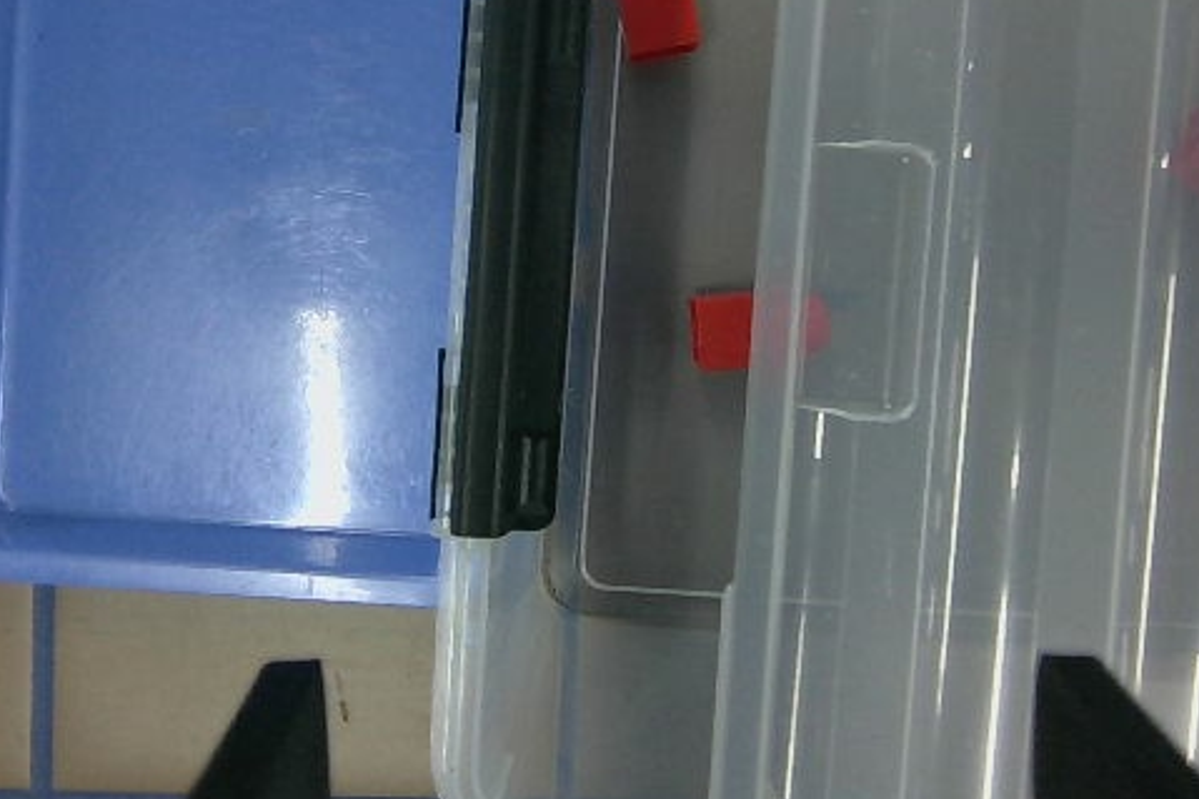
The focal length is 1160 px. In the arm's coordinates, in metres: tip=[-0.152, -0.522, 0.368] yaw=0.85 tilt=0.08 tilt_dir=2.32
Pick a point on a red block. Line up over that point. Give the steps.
Red block: at (659, 16)
Spot straight below the gripper: (618, 362)
Offset right in the image ≈ 0.017 m
Offset up in the image ≈ 0.151 m
Image right, in the arm's axes = (cos(yaw), sin(yaw)) = (cos(0.85), sin(0.85)) = (0.660, 0.751)
Image up, in the arm's axes = (-sin(yaw), cos(yaw)) = (-0.751, 0.660)
Move = offset right × image right + offset up × image up = 0.017 × (0.660, 0.751) + 0.151 × (-0.751, 0.660) = (-0.102, 0.112) m
Target = tip + move = (-0.152, -0.522) + (-0.102, 0.112) = (-0.254, -0.410) m
Length of the move = √((-0.102)² + 0.112²) = 0.151 m
Lined up before moving (within 0.02 m)? 0.151 ≥ 0.02, so no
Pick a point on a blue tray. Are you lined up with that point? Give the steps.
Blue tray: at (198, 16)
Spot straight below the gripper: (618, 362)
Offset right in the image ≈ -0.188 m
Offset up in the image ≈ 0.157 m
Image right, in the arm's axes = (cos(yaw), sin(yaw)) = (cos(0.85), sin(0.85)) = (0.660, 0.751)
Image up, in the arm's axes = (-sin(yaw), cos(yaw)) = (-0.751, 0.660)
Move = offset right × image right + offset up × image up = -0.188 × (0.660, 0.751) + 0.157 × (-0.751, 0.660) = (-0.242, -0.038) m
Target = tip + move = (-0.152, -0.522) + (-0.242, -0.038) = (-0.394, -0.560) m
Length of the move = √((-0.242)² + (-0.038)²) = 0.245 m
Lined up (within 0.02 m)? 0.245 ≥ 0.02, so no
